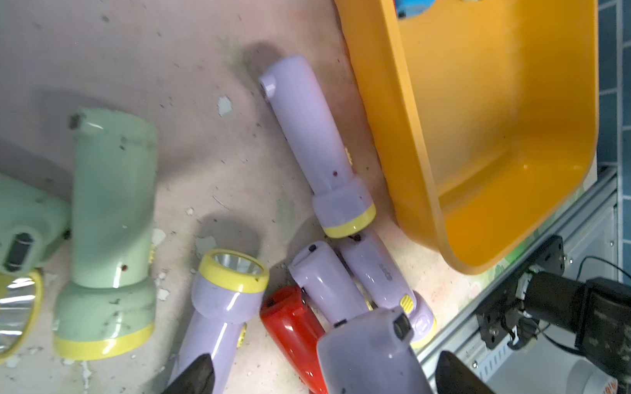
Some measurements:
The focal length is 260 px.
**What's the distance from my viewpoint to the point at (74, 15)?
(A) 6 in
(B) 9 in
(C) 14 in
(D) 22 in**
A

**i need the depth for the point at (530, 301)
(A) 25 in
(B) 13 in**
B

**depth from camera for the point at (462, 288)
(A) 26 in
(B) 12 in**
B

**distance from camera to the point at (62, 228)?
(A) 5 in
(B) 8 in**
A

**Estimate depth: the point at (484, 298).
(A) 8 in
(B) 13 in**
B

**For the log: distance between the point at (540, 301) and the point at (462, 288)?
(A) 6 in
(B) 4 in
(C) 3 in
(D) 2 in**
B

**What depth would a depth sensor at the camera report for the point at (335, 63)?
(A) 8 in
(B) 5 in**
A

